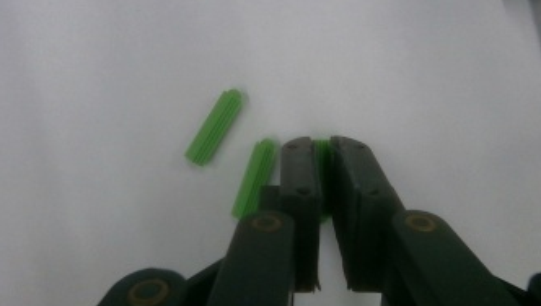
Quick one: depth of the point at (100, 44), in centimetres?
Roughly 11.4 centimetres
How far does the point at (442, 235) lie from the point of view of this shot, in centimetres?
Roughly 6.1 centimetres
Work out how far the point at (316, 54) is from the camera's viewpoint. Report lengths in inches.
Roughly 4.3 inches
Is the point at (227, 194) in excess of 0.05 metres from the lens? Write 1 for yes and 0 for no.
1
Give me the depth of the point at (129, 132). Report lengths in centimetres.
Roughly 11.4 centimetres
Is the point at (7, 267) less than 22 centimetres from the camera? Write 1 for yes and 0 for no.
1
